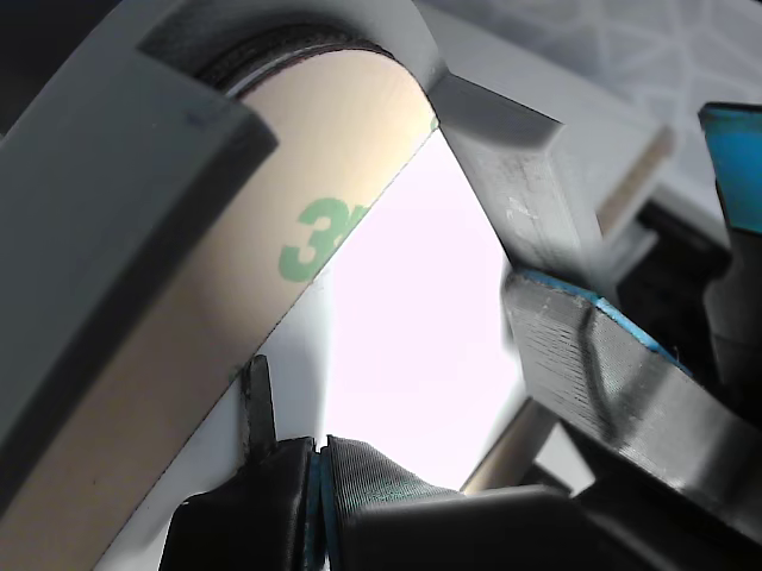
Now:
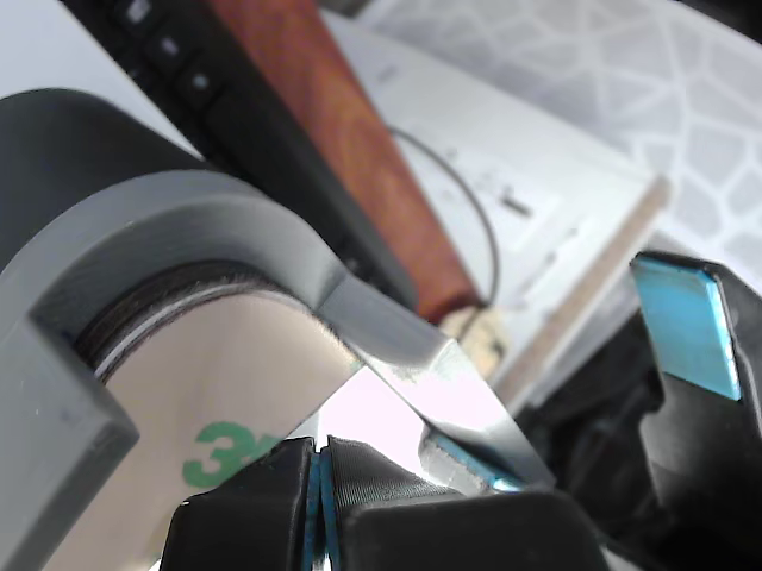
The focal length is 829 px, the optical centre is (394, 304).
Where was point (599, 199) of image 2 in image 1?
[603, 148]
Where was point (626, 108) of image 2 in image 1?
[628, 61]
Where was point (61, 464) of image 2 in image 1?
[184, 170]
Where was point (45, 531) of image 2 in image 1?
[153, 258]
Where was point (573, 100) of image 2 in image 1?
[574, 53]
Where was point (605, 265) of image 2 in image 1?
[610, 214]
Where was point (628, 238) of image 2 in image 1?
[633, 185]
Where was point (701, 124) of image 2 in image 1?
[703, 77]
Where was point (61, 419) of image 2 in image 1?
[185, 124]
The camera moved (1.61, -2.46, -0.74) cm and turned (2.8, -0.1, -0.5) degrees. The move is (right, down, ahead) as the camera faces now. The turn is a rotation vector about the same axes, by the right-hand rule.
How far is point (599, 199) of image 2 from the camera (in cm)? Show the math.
Same point in image 1: (603, 148)
Lens distortion: too large to triangulate
Estimated depth ≈ 186.0 cm
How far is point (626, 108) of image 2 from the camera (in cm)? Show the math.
Same point in image 1: (628, 61)
Lens distortion: too large to triangulate
Estimated depth ≈ 224.4 cm
